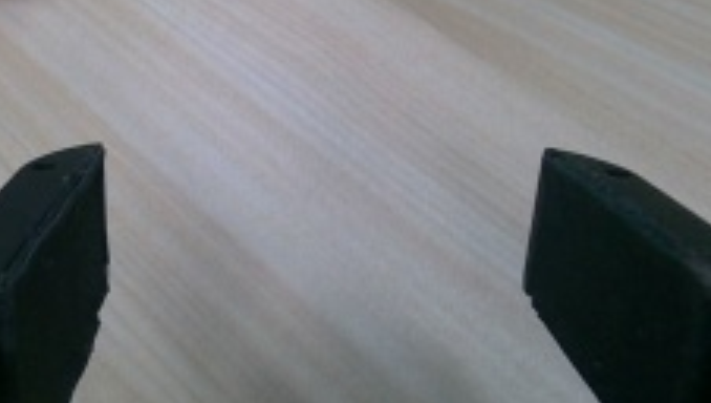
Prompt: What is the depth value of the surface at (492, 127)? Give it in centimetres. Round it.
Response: 16cm

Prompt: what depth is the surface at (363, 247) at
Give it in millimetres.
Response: 144mm

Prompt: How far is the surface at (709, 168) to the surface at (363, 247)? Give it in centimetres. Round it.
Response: 8cm

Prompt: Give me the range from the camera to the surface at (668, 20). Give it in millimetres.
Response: 175mm

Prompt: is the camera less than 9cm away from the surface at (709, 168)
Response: No

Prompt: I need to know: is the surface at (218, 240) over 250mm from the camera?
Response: No

